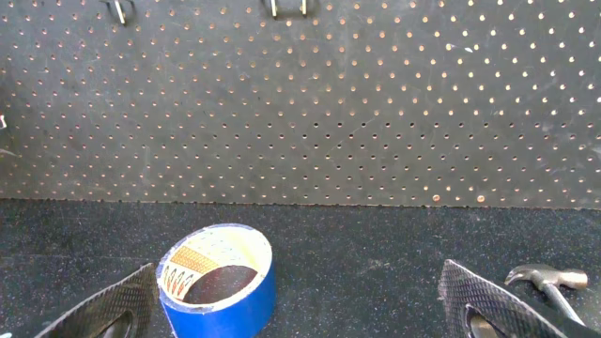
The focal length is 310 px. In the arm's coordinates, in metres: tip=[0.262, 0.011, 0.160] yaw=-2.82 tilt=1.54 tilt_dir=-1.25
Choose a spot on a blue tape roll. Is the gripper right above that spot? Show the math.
Blue tape roll: pixel (235, 319)
Where the gripper would land: below the picture
Error right in the picture ≈ -0.051 m
Error up in the picture ≈ 0.068 m
Picture right, in the arm's axes = (cos(yaw), sin(yaw)) = (cos(-2.82), sin(-2.82)) = (-0.949, -0.316)
Picture up, in the arm's axes = (-sin(yaw), cos(yaw)) = (0.316, -0.949)
Move = error right × picture right + error up × picture up = -0.051 × (-0.949, -0.316) + 0.068 × (0.316, -0.949) = (0.070, -0.048) m
Goal = tip + move = (0.262, 0.011) + (0.070, -0.048) = (0.332, -0.037) m
Distance to move = √(0.070² + (-0.048)²) = 0.085 m
Lined up (within 0.02 m)? 0.085 ≥ 0.02, so no
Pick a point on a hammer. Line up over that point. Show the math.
Hammer: pixel (541, 273)
Where the gripper would land: below the picture
Error right in the picture ≈ 0.205 m
Error up in the picture ≈ 0.118 m
Picture right, in the arm's axes = (cos(yaw), sin(yaw)) = (cos(-2.82), sin(-2.82)) = (-0.949, -0.316)
Picture up, in the arm's axes = (-sin(yaw), cos(yaw)) = (0.316, -0.949)
Move = error right × picture right + error up × picture up = 0.205 × (-0.949, -0.316) + 0.118 × (0.316, -0.949) = (-0.157, -0.177) m
Goal = tip + move = (0.262, 0.011) + (-0.157, -0.177) = (0.105, -0.166) m
Distance to move = √((-0.157)² + (-0.177)²) = 0.237 m
Already lined up (within 0.02 m)? 0.237 ≥ 0.02, so no
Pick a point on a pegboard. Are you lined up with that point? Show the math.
Pegboard: pixel (404, 102)
Where the gripper would land: below the picture
Error right in the picture ≈ 0.105 m
Error up in the picture ≈ 0.246 m
Picture right, in the arm's axes = (cos(yaw), sin(yaw)) = (cos(-2.82), sin(-2.82)) = (-0.949, -0.316)
Picture up, in the arm's axes = (-sin(yaw), cos(yaw)) = (0.316, -0.949)
Move = error right × picture right + error up × picture up = 0.105 × (-0.949, -0.316) + 0.246 × (0.316, -0.949) = (-0.022, -0.267) m
Goal = tip + move = (0.262, 0.011) + (-0.022, -0.267) = (0.240, -0.256) m
Distance to move = √((-0.022)² + (-0.267)²) = 0.268 m
Lined up (within 0.02 m)? 0.268 ≥ 0.02, so no
